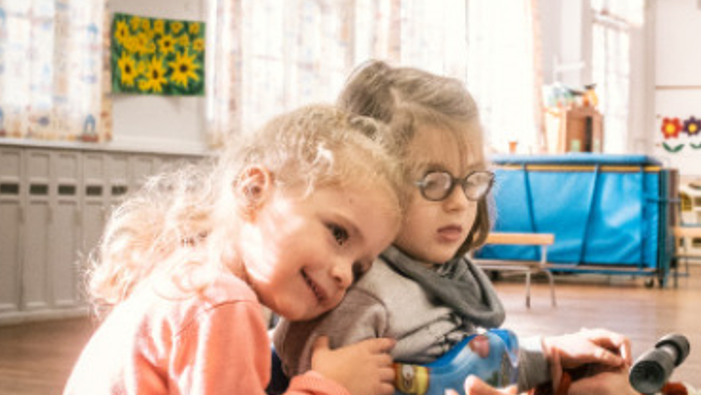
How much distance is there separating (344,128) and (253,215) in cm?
15

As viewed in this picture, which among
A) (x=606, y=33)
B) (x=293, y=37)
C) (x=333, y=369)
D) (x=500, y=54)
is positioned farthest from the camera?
(x=606, y=33)

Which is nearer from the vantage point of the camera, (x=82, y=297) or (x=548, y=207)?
(x=82, y=297)

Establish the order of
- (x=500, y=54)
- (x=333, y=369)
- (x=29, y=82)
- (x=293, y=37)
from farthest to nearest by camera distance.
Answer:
(x=500, y=54) → (x=293, y=37) → (x=29, y=82) → (x=333, y=369)

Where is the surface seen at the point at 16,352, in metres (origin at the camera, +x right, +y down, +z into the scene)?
(-1.51, 0.70, 5.60)

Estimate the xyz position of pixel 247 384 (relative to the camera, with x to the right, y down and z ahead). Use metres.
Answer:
(-0.11, 0.19, 1.27)

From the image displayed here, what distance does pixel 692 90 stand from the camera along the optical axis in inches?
653

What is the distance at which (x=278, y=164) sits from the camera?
1.39 meters

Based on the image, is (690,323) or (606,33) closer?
(690,323)

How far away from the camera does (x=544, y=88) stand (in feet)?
41.0

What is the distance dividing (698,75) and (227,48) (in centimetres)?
981

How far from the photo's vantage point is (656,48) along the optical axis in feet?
55.0

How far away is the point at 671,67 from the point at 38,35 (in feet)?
37.9

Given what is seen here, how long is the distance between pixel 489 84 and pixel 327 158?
1092 cm

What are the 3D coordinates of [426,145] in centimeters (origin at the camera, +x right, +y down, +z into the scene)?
(10, -7, 152)

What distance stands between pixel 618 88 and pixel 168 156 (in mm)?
8667

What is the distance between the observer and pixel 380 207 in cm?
137

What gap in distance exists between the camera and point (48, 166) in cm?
710

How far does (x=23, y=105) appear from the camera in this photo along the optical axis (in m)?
6.95

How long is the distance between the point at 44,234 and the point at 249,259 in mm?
5931

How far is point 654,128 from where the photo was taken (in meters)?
16.8

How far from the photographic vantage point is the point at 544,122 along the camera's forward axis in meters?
12.9
